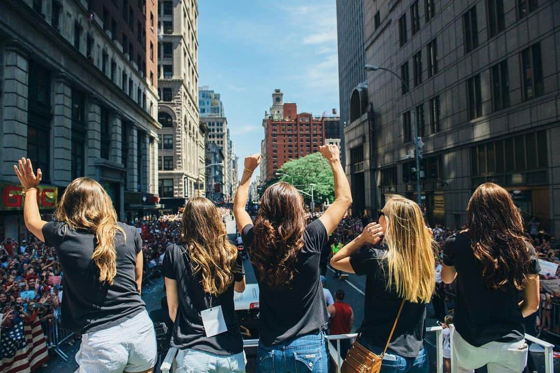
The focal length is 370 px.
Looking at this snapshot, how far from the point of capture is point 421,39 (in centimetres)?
3042

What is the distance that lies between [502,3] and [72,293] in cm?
2533

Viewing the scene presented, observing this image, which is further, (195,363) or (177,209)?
(177,209)

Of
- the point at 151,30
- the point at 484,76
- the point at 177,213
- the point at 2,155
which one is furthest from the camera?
the point at 177,213

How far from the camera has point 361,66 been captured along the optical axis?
75188 millimetres

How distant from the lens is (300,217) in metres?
2.63

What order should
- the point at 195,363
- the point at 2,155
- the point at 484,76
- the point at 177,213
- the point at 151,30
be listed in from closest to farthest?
the point at 195,363
the point at 2,155
the point at 484,76
the point at 151,30
the point at 177,213

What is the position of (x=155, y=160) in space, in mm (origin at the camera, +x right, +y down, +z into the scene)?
(-15651, -3319, 46906)

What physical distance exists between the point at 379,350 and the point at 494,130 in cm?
2262

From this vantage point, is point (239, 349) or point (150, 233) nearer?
point (239, 349)

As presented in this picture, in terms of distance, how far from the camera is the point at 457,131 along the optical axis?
25453mm

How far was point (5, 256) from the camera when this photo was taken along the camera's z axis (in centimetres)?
1377

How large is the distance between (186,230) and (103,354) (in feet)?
3.34

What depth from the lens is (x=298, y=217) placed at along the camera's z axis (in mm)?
2623

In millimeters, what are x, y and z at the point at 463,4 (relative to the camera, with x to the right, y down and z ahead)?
(11955, -11870, 24375)

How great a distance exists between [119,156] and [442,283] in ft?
99.4

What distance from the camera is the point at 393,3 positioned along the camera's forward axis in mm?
36000

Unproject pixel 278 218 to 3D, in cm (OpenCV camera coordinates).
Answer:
(-1, 23, 262)

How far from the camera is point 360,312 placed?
35.3 ft

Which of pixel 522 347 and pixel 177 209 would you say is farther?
pixel 177 209

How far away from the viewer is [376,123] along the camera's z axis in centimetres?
4172

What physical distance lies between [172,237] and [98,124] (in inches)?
450

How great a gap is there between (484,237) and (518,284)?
40 centimetres
